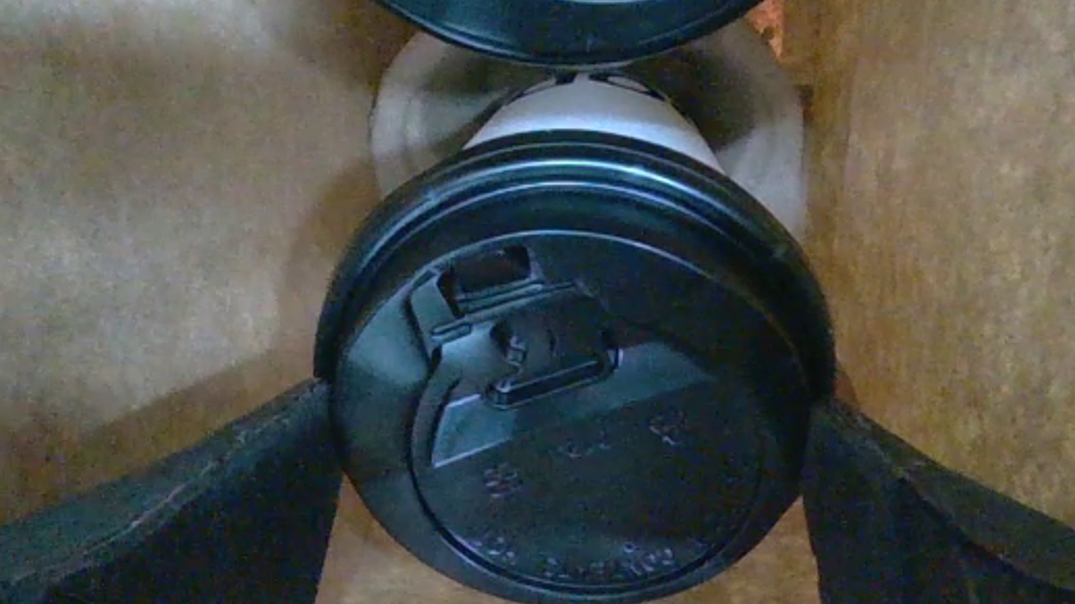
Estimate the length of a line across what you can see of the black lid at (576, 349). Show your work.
Real size ≈ 7.5 cm
Edge pixels: (499, 595), (641, 145)
Size in the image = sqrt((641 - 499)^2 + (595 - 145)^2) = 472 px
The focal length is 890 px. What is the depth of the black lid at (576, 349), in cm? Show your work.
Distance = focal length * real size / size in the image = 890 * 7.5 / 472 = 14.1 cm
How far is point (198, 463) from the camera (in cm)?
10.4
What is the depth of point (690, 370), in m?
0.130
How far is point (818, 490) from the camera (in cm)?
12.6
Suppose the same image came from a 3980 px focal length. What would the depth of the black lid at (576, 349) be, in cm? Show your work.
Distance = focal length * real size / size in the image = 3980 * 7.5 / 472 = 63.2 cm
